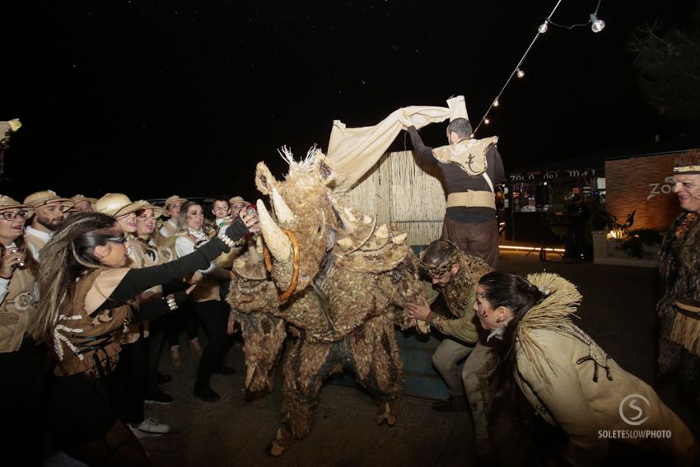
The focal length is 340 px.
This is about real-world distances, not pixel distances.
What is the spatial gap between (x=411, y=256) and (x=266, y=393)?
188cm

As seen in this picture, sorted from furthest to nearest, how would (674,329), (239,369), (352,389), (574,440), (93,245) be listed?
(239,369) → (352,389) → (674,329) → (93,245) → (574,440)

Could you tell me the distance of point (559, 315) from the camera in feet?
5.82

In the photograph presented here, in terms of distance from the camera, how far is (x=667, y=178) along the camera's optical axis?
9.73 meters

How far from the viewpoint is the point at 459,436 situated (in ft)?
9.91

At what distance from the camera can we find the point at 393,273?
2898mm

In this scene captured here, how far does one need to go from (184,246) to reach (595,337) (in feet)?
17.4

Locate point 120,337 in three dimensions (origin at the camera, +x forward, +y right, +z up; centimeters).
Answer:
(225, -151, -68)

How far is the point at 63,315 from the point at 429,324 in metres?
2.57

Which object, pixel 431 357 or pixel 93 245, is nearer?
pixel 93 245

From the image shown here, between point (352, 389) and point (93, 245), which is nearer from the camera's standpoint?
point (93, 245)

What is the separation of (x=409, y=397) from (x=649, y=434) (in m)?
2.22

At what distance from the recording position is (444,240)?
2.88 metres

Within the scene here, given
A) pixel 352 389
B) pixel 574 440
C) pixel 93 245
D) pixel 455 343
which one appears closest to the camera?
pixel 574 440

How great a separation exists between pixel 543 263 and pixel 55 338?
412 inches

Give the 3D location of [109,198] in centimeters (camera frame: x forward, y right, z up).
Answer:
(375, -263, 39)

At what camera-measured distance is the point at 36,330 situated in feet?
6.38

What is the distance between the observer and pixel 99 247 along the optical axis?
204 cm

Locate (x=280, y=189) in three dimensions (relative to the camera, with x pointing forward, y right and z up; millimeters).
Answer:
(2244, -455, 291)

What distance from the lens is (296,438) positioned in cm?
300

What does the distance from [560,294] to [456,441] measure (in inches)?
74.5

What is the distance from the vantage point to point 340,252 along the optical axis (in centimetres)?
257

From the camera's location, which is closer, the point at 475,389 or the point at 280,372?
the point at 475,389
